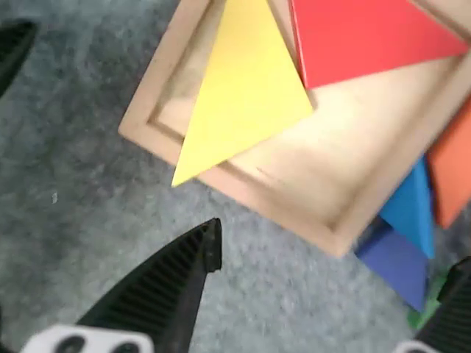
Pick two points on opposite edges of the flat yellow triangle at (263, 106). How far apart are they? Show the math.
Real size ≈ 4.7 cm
Edges: (200, 87), (302, 118)
Apparent size = √((302 − 200)² + (118 − 87)²) = 107 px
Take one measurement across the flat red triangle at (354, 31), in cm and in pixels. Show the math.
Real size ≈ 5.5 cm
Edges: (296, 45), (427, 15)
Apparent size = √((427 − 296)² + (45 − 15)²) = 134 px
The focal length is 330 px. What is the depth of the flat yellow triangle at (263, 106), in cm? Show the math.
Depth = focal length × real size ÷ apparent size = 330 × 4.7 ÷ 107 = 14.5 cm
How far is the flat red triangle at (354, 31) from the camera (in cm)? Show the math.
Depth = focal length × real size ÷ apparent size = 330 × 5.5 ÷ 134 = 13.5 cm
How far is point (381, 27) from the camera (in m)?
0.139
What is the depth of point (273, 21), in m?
0.142
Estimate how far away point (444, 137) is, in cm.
15.2
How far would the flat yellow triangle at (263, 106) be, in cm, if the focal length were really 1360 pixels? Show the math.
Depth = focal length × real size ÷ apparent size = 1360 × 4.7 ÷ 107 = 59.7 cm
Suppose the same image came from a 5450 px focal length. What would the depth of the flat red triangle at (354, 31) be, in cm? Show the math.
Depth = focal length × real size ÷ apparent size = 5450 × 5.5 ÷ 134 = 223.7 cm
